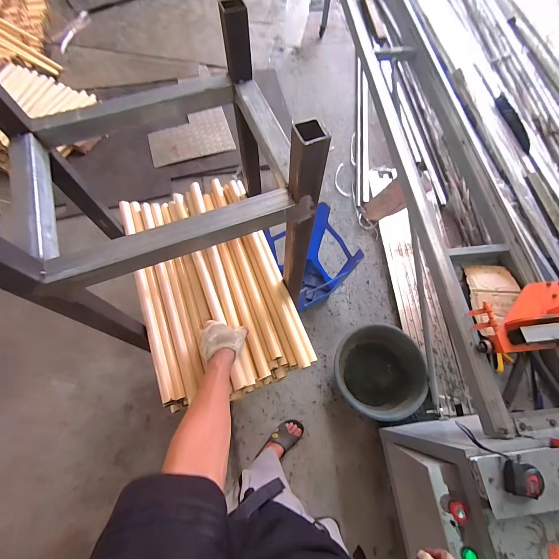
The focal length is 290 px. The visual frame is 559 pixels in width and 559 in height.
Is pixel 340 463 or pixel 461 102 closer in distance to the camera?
pixel 340 463

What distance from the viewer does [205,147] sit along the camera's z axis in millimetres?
1810

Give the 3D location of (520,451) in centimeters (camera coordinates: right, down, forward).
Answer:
(53.4, 38.2, 63.7)

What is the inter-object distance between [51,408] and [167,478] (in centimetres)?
140.0

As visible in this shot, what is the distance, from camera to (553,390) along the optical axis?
790mm

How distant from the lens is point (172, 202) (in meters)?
0.874

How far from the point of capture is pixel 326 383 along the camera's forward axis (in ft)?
4.404

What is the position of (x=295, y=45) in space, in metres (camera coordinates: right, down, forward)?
(0.122, -1.795, 2.206)

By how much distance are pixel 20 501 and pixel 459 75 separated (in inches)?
128.19

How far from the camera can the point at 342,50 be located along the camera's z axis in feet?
7.064

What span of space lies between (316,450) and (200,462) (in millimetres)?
1066

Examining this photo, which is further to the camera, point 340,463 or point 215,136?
point 215,136

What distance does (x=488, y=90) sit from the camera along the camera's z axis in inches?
70.30

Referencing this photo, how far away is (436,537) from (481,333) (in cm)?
54.8

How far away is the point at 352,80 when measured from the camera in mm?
2042

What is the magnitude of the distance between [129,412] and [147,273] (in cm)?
88.1

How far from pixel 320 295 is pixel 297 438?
0.665m

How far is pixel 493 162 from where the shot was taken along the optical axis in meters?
1.600

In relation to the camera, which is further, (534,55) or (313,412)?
(534,55)

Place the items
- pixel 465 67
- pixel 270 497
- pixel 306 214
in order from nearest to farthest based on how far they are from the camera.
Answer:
pixel 306 214 < pixel 270 497 < pixel 465 67

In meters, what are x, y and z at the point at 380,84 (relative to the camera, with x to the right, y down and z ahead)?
(0.415, -0.798, 1.178)

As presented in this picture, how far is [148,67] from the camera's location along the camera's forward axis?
2027mm

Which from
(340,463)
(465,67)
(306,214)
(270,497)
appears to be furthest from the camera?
(465,67)
